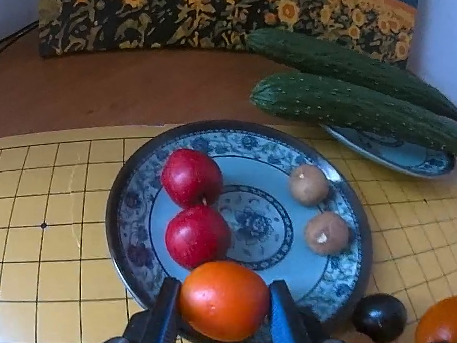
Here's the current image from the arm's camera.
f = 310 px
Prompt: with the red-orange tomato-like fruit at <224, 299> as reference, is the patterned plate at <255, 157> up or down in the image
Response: up

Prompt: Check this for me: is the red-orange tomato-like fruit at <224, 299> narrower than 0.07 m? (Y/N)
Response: Y

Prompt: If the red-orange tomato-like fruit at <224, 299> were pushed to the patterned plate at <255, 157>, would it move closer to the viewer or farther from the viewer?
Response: farther

